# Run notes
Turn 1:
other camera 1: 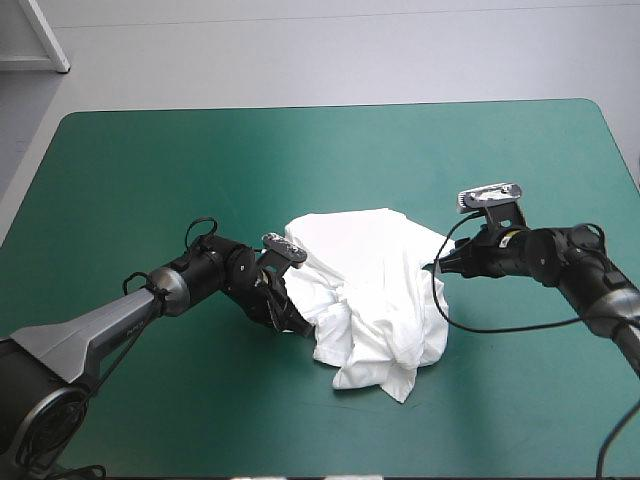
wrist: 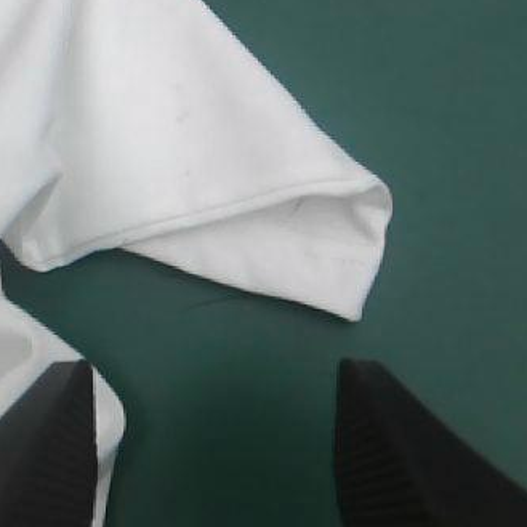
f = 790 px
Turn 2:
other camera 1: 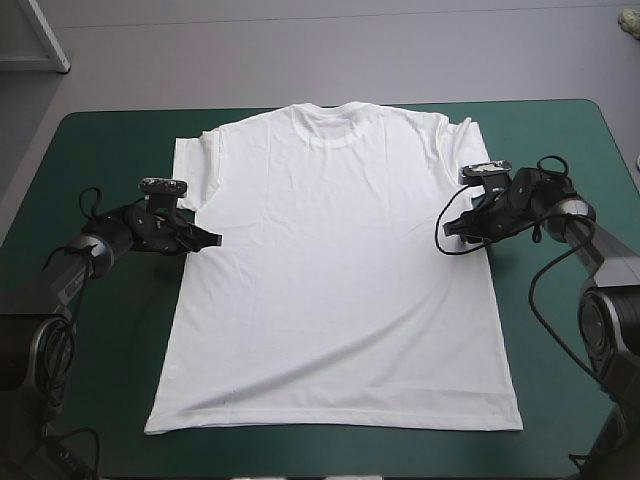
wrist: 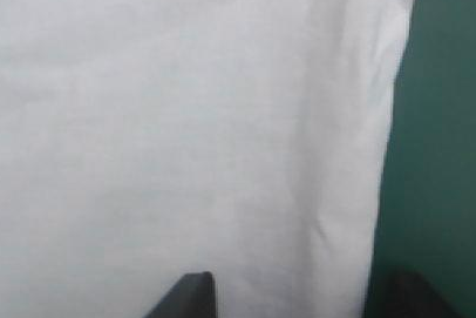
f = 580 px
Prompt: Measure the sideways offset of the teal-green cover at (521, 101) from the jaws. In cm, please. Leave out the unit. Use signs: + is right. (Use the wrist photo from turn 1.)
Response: 9.2

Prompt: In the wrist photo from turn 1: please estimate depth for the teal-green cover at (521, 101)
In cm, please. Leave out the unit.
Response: 23.3

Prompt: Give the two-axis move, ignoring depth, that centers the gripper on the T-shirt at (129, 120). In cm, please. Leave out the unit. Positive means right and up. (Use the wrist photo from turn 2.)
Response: (-3.8, 3.6)

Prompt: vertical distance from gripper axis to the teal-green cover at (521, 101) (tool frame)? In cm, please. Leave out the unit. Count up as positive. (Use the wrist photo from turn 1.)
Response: 2.0

